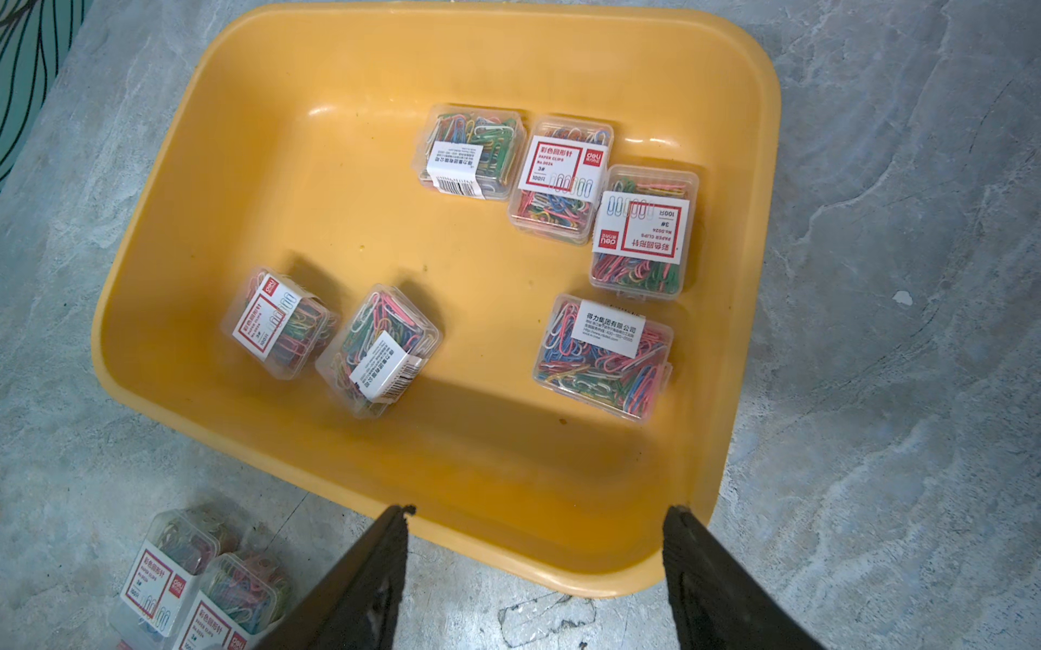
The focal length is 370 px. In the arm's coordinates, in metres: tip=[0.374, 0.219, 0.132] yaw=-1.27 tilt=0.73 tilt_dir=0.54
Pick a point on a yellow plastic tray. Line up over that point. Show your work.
Yellow plastic tray: at (540, 486)
Where the gripper would land: (574, 469)
Error right in the picture ≈ -0.019 m
Error up in the picture ≈ -0.009 m
Picture right, in the arm's axes = (cos(yaw), sin(yaw)) = (cos(-1.27), sin(-1.27)) = (0.296, -0.955)
Picture up, in the arm's axes = (-sin(yaw), cos(yaw)) = (0.955, 0.296)
Move = error right × picture right + error up × picture up = -0.019 × (0.296, -0.955) + (-0.009) × (0.955, 0.296) = (-0.014, 0.015) m
Goal = tip + move = (0.374, 0.219) + (-0.014, 0.015) = (0.360, 0.234) m
Distance to move = √((-0.014)² + 0.015²) = 0.021 m
Lined up before moving (within 0.02 m)? 0.021 ≥ 0.02, so no
